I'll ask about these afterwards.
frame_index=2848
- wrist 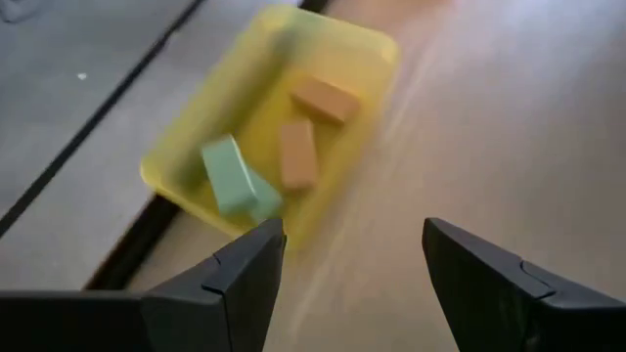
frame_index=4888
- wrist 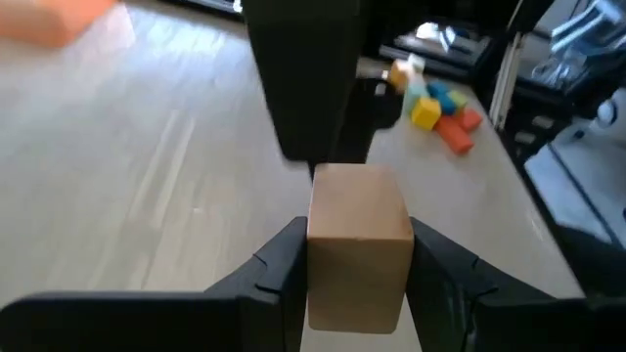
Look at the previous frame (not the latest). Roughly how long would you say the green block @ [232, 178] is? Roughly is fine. Best guess, 44 millimetres.
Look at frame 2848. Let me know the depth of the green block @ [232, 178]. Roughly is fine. The depth is 186 millimetres.
